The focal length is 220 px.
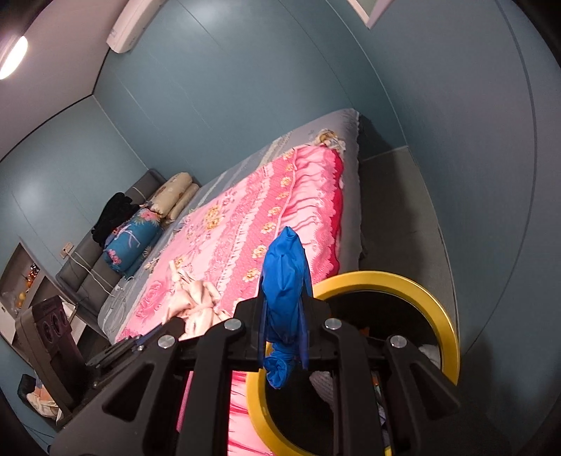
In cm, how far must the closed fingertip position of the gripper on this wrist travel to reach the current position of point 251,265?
46.7

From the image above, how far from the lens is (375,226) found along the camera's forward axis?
3.441 ft

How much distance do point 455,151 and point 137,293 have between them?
5.291 ft

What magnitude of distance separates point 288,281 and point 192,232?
3.881 ft

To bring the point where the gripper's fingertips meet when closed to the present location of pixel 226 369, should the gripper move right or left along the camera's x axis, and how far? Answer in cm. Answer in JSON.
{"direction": "left", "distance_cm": 2.0}

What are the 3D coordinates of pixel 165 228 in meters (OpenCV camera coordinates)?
(-1.153, 0.003, 1.912)

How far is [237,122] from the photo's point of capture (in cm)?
167.8

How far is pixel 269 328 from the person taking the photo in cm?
10.7

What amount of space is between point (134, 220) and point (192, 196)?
28.51 inches

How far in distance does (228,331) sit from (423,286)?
0.84 metres

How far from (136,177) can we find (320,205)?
264.9 centimetres

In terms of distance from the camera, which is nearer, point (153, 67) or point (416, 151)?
point (416, 151)

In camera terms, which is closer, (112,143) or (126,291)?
(126,291)

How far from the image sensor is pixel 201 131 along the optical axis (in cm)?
182.3

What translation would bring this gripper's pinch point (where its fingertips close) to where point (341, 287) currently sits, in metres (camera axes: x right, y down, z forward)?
(0.083, 0.047, 0.158)

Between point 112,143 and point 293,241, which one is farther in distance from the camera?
point 112,143

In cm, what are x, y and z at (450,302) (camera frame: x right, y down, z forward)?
(60.0, 26.6, 55.9)

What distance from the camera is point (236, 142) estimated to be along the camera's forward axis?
183.2 centimetres

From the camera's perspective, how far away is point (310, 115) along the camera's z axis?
1.48m

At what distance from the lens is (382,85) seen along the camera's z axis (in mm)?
1123

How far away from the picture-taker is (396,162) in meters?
1.32

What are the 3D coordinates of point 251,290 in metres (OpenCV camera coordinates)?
(-0.074, 0.152, 0.508)

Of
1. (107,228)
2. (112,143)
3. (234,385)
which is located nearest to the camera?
(234,385)

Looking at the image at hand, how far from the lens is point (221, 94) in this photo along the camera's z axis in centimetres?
151.1

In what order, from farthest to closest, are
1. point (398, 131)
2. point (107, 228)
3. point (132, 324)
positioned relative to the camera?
point (107, 228) > point (398, 131) > point (132, 324)

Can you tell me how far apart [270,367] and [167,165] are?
2.70 meters

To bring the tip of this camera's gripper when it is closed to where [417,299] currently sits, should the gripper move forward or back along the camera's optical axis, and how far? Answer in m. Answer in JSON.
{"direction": "forward", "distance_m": 0.077}
